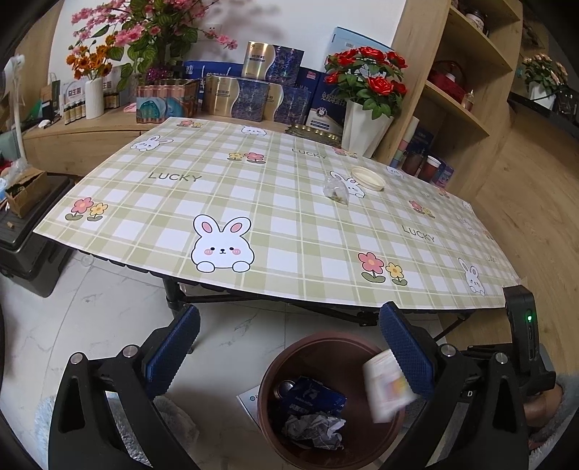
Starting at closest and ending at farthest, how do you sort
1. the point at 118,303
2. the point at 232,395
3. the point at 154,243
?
the point at 154,243 < the point at 232,395 < the point at 118,303

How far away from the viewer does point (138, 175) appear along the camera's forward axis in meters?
0.306

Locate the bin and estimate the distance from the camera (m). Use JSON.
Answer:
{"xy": [275, 365], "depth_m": 0.304}

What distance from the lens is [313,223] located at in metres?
0.322

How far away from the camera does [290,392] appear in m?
0.389

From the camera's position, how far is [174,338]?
7.8cm

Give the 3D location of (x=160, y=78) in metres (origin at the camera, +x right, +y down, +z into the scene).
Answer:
(-0.542, -0.690, 0.643)

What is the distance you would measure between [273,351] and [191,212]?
53.8 cm

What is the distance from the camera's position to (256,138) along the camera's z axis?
538mm

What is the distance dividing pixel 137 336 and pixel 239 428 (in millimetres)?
409

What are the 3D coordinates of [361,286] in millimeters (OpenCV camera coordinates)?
(90, 56, 257)

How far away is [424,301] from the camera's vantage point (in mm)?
262

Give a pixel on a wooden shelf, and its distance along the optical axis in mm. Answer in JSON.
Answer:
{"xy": [453, 106], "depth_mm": 544}

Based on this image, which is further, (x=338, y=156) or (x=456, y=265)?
(x=338, y=156)

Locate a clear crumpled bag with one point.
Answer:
(336, 189)

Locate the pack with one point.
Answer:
[387,387]

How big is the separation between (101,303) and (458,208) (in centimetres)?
133.3

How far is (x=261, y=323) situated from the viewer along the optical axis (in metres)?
0.701

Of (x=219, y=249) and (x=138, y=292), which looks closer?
(x=219, y=249)

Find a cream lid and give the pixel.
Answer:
(367, 177)

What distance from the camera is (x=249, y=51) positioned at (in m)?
0.593

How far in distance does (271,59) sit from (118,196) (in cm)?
73.3

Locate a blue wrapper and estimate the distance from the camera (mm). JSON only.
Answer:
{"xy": [315, 396], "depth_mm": 396}
